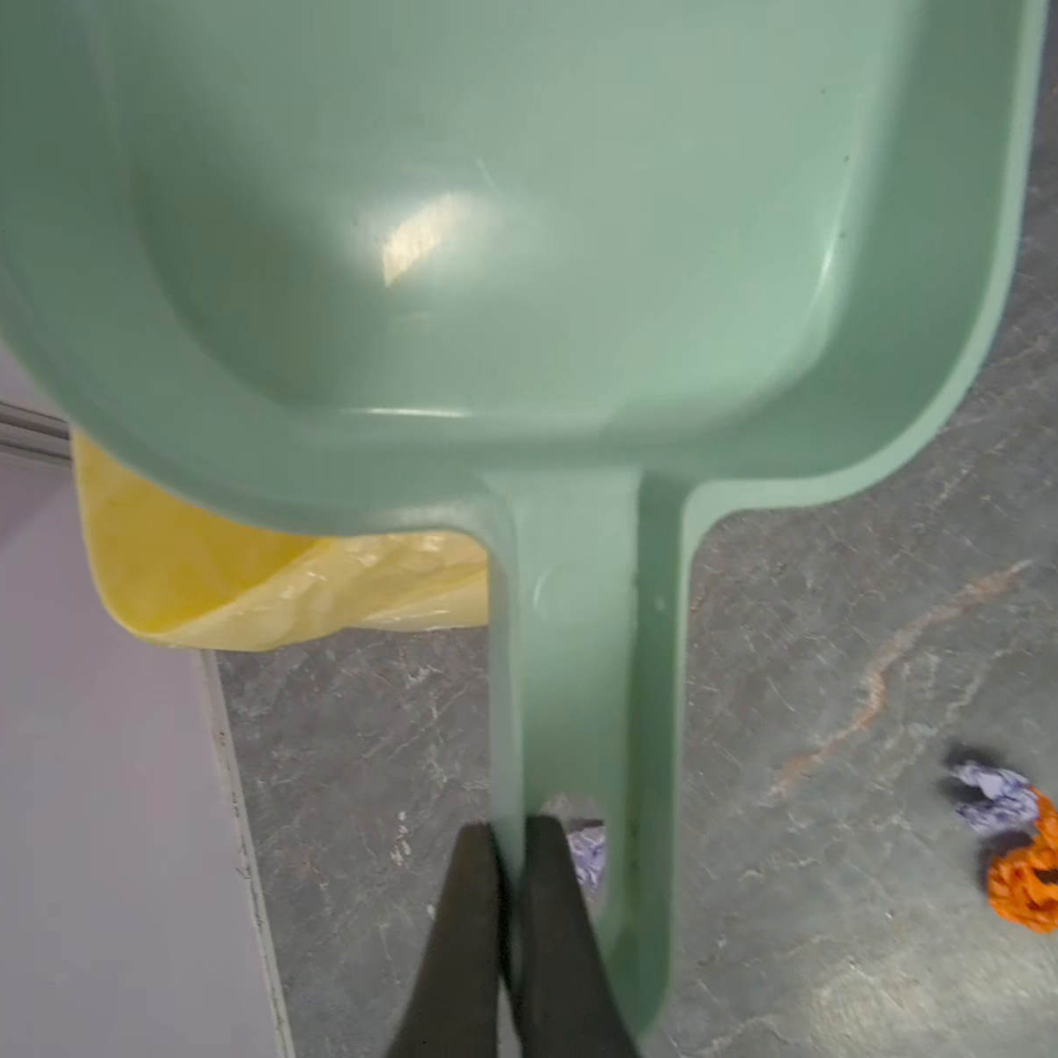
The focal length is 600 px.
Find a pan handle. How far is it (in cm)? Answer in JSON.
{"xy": [587, 548], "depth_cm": 8.9}
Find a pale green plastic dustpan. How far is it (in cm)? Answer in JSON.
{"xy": [564, 277], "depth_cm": 10.8}
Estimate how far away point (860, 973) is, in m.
0.328
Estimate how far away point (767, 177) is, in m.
0.111
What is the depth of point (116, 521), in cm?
25.7
